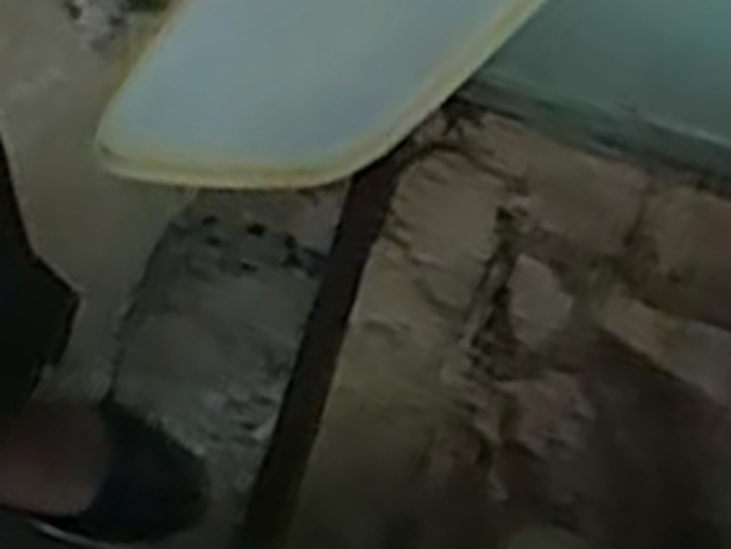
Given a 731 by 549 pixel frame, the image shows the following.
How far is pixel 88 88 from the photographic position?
1.351 m

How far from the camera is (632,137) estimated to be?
133.2 centimetres

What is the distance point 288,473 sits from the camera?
50.09 inches

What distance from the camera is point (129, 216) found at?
1.343 metres

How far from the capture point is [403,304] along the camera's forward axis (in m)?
1.355

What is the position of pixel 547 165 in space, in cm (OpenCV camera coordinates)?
(14.5, -8.7, 135.2)

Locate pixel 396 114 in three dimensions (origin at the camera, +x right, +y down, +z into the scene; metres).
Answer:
(0.015, -0.081, 0.846)

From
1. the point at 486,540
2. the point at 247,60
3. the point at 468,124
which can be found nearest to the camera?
the point at 247,60

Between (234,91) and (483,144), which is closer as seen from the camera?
(234,91)

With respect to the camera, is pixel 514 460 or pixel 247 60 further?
pixel 514 460

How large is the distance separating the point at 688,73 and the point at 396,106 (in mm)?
471

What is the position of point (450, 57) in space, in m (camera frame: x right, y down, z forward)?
(0.041, -0.106, 0.824)

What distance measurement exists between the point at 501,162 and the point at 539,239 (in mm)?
69

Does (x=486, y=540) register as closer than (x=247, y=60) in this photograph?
No

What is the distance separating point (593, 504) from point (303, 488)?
0.232m

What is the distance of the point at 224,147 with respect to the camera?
2.662 feet

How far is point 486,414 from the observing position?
4.217ft

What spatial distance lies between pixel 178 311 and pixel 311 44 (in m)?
0.568

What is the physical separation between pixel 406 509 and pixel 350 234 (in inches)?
9.09

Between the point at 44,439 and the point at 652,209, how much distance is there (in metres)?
0.507

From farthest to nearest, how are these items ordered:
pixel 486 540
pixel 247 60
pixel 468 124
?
pixel 468 124 > pixel 486 540 > pixel 247 60

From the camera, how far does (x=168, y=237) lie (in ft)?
4.392

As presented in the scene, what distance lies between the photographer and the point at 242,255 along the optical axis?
134.1 cm
